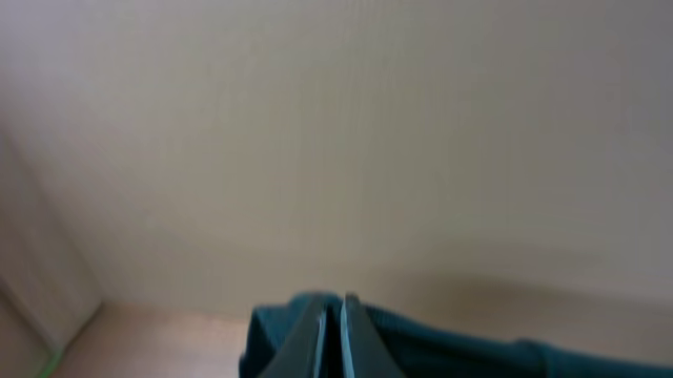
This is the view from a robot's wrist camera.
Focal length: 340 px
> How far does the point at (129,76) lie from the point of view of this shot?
38.0 cm
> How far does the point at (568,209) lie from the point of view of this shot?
38.9 cm
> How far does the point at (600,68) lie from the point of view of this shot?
29.0 cm
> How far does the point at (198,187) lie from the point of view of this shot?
46.4 cm
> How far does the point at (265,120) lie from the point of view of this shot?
38.6 cm
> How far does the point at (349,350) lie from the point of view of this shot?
6.4 cm
